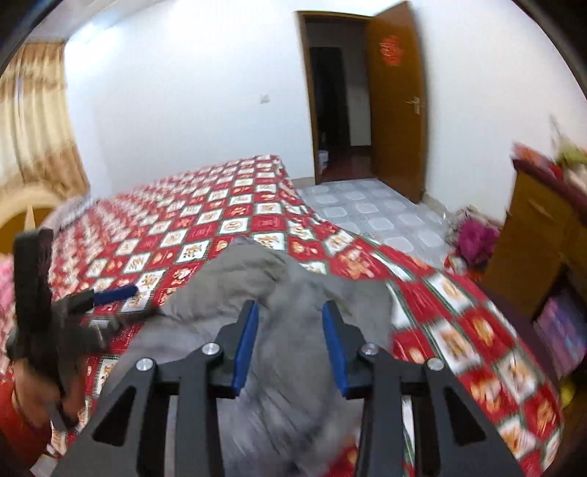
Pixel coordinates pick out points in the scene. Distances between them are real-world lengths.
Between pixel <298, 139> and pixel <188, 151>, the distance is 1.20 m.
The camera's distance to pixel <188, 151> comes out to 2.11 m.
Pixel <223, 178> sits 1.19 m from the camera.
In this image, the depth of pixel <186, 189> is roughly 1.17 m.
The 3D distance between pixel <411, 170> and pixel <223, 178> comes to 1.69 m.
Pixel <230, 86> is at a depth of 1.79 m.
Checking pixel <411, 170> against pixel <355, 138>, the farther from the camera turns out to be pixel <355, 138>.
